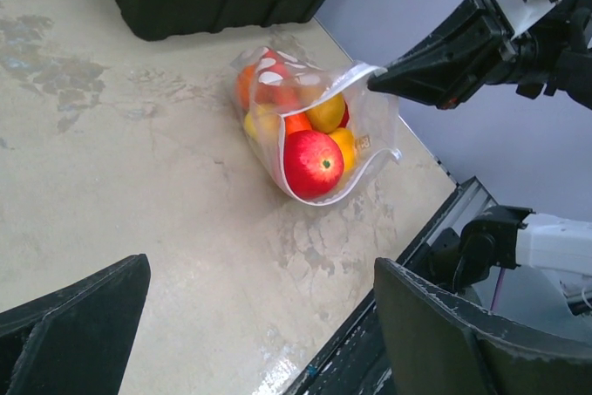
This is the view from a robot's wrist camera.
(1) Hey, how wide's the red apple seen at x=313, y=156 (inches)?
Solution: 2.6 inches
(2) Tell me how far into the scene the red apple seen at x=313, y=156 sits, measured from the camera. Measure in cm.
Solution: 40.0 centimeters
